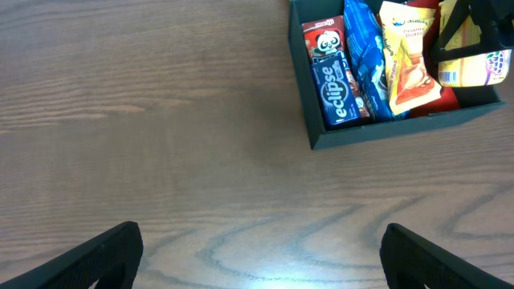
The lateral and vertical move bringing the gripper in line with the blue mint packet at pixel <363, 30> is 5in right and 2in up.
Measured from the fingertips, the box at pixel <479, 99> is 14in away.
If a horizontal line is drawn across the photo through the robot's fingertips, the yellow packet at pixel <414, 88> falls above it.
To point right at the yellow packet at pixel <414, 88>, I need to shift 7in right and 0in up.
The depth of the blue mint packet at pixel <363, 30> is 13in.
